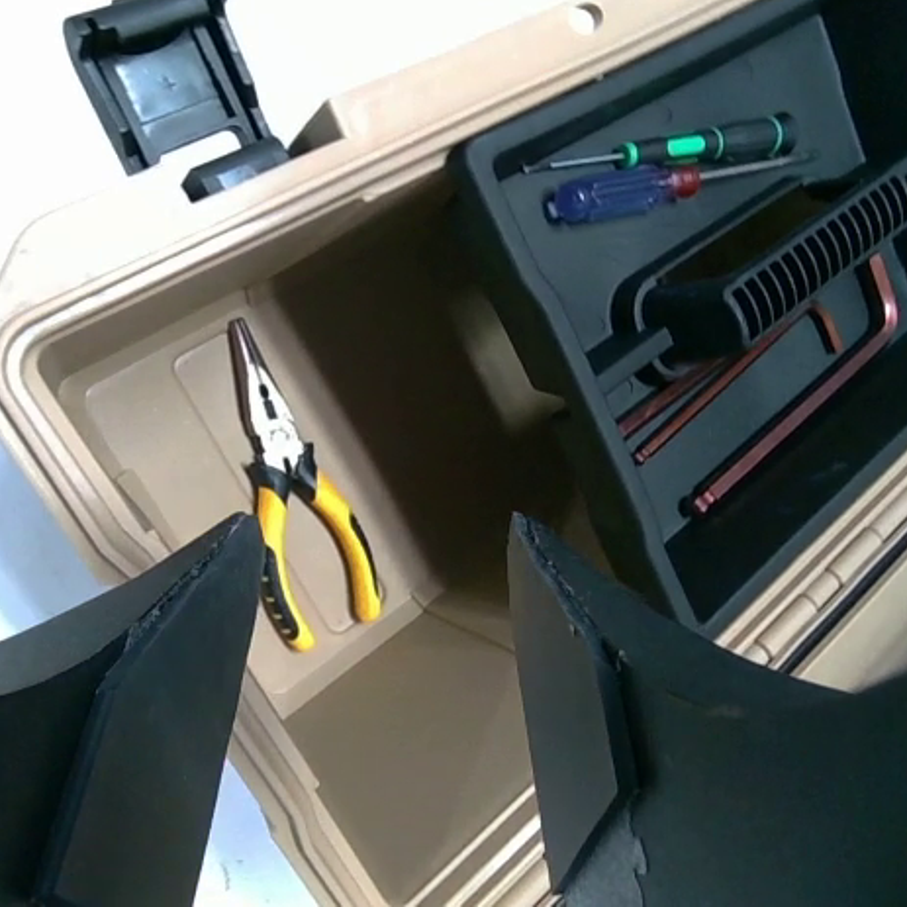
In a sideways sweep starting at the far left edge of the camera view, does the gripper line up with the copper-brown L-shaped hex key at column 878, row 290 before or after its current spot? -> after
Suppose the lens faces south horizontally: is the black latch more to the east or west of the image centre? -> east
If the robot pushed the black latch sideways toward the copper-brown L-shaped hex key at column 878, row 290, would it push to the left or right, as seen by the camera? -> right
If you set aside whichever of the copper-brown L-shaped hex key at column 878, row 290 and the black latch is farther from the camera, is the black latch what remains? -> yes
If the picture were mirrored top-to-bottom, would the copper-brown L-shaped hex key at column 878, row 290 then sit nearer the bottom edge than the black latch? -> no
